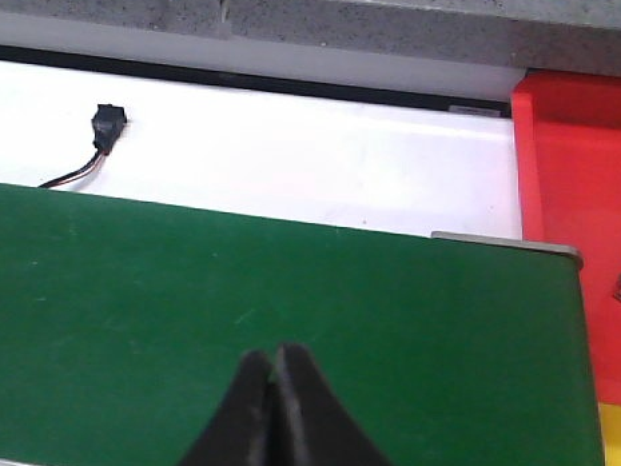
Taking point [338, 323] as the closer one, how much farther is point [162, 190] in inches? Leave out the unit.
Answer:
5.1
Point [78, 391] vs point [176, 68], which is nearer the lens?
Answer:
point [78, 391]
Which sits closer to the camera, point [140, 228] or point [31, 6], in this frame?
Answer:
point [140, 228]
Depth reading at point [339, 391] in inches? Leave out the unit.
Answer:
12.2
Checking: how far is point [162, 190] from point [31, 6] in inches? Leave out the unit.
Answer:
6.8
